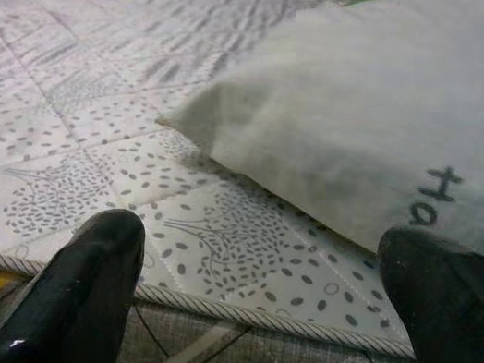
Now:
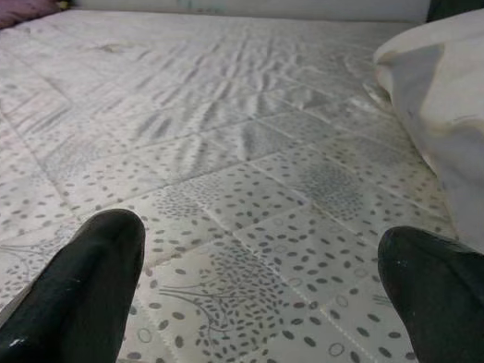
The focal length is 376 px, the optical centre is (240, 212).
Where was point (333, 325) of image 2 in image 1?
[330, 268]
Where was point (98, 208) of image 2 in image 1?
[104, 142]
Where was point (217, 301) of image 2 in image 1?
[220, 236]
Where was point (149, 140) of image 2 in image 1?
[157, 83]
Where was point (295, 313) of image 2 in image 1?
[294, 254]
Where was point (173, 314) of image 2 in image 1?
[176, 244]
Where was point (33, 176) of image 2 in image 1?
[38, 107]
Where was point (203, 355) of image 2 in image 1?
[204, 283]
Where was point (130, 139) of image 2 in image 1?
[138, 81]
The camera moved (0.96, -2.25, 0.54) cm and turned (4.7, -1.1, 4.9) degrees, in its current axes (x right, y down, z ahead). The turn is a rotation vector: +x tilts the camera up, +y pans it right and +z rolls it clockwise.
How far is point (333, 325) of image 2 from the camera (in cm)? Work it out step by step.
Match in image 1: (330, 268)
Lens distortion: small
Without the rotation = (330, 268) rotated by (-4.7, 1.1, -4.9) degrees = (345, 292)
Parallax in y = 292 − 325 = -33 px
Pixels from centre = 292 − 212 = 80 px
Depth = (focal length × move down − pixels from centre × move ahead) / parallax = (376 × (-2.25) − 80 × 0.54) / (-33) = (-846 − 43.2) / (-33) = -889.2 / (-33) = 26.9 cm
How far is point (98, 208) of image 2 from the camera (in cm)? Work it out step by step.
Match in image 1: (104, 142)
Lens distortion: small
Without the rotation = (104, 142) rotated by (-4.7, 1.1, -4.9) degrees = (109, 185)
Parallax in y = 185 − 208 = -23 px
Pixels from centre = 185 − 212 = -27 px
Depth = (focal length × move down − pixels from centre × move ahead) / parallax = (376 × (-2.25) − (-27) × 0.54) / (-23) = (-846 − (-14.58)) / (-23) = -831.42 / (-23) = 36.1 cm
